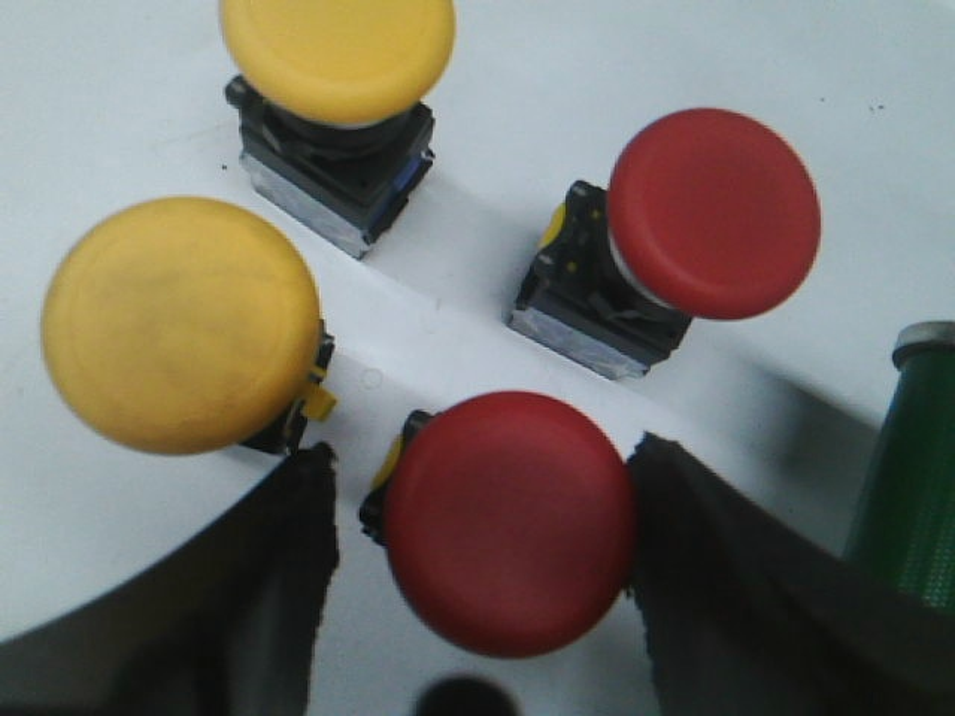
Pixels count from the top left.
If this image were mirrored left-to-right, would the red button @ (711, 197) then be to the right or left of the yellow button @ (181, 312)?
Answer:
Left
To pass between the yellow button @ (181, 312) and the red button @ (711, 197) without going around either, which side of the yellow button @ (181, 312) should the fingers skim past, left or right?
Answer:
Right
